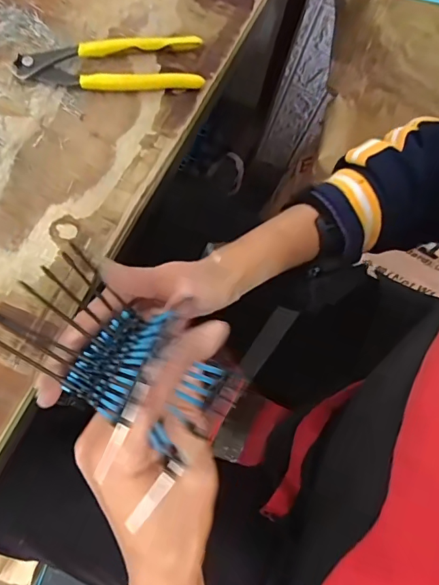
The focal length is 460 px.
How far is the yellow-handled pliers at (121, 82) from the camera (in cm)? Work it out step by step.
Edges: (20, 80), (200, 75)
Actual span across the line of sight ≈ 15.9 cm
Apparent span = √((200 - 20)² + (80 - 75)²) = 180 px
Distance from the camera = focal length · actual span / apparent span = 460 · 15.9 / 180 = 40.6 cm
